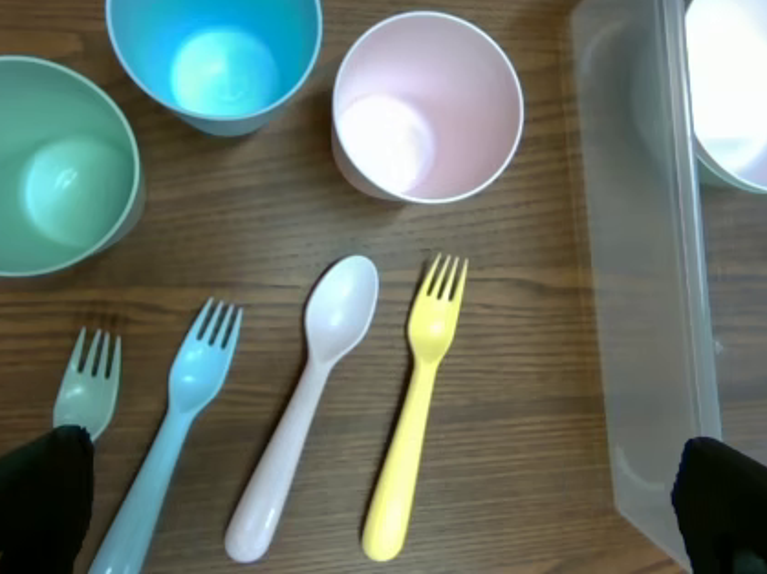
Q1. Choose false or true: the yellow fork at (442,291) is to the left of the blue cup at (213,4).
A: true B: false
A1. B

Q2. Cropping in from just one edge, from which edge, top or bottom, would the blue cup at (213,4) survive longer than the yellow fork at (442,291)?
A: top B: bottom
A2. B

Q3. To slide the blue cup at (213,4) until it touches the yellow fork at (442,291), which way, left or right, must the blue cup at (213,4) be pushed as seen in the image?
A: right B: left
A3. A

